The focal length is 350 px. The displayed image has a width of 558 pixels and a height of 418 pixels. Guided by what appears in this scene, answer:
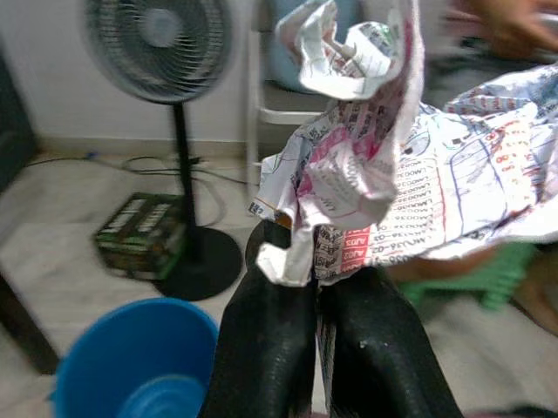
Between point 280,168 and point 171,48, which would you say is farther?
point 171,48

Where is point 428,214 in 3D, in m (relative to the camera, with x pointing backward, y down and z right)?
(-0.067, 0.002, 0.028)

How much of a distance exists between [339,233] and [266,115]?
1.039 meters

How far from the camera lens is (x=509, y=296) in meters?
1.006

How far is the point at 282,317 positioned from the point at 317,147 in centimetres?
3.1

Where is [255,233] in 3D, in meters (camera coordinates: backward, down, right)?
(-0.074, 0.006, -0.005)

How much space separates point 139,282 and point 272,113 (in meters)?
0.621

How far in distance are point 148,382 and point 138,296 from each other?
0.848 ft

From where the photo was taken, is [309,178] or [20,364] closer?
[309,178]

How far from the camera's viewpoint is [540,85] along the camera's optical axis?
0.081 m

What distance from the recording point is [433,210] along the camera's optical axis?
0.067 metres

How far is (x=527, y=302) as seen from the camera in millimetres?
961

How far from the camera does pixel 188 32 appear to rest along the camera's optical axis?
62.3 cm

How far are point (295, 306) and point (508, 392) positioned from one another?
3.368ft

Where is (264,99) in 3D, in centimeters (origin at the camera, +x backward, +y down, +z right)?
(-113.3, -33.8, -4.4)

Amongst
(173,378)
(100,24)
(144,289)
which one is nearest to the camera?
(100,24)

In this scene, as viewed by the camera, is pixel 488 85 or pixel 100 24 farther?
pixel 100 24

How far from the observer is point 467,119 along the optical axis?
0.083 metres

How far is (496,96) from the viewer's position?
0.085 meters

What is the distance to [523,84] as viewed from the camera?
0.082m

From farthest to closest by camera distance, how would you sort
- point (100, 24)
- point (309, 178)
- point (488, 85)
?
point (100, 24) → point (488, 85) → point (309, 178)

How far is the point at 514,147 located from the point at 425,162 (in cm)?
2.0

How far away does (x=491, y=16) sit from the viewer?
0.589 m
